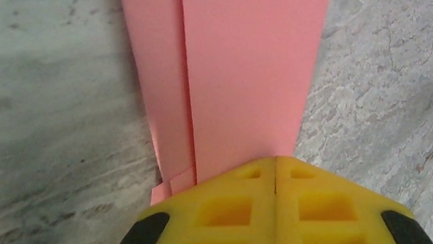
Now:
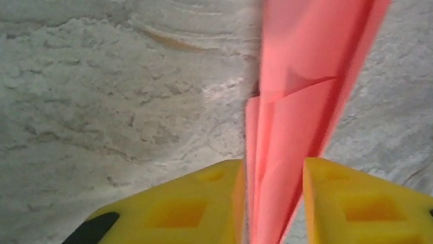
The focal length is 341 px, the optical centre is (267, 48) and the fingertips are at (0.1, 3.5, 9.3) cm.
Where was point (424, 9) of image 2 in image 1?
[379, 25]
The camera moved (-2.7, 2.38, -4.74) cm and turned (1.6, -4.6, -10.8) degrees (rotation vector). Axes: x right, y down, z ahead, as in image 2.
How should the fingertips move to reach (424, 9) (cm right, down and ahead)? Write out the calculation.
Match in image 1: (379, 25)
Lens distortion: small
Corrected for the turn = (379, 25) rotated by (-1.6, 4.6, 10.8) degrees = (412, 59)
Shift in y = 59 - 9 = 50 px
Pixels from centre = 59 - 48 = 11 px
Depth = (focal length * move down - pixels from centre * move ahead) / shift = (341 * 2.38 - 11 * (-4.74)) / 50 = (811.58 - (-52.14)) / 50 = 863.72 / 50 = 17.3 cm
Right of the camera = (x - centre x) * depth / focal length = (424 - 267) * 17.3 / 341 = 8.0 cm
Down from the camera = (y - centre y) * depth / focal length = (9 - 48) * 17.3 / 341 = -2.0 cm
Offset = (right, down, depth) - fingertips = (8.0, -2.0, 17.3) - (0.1, 3.5, 9.3) = (7.9, -5.5, 8.0) cm
Between the fingers? no
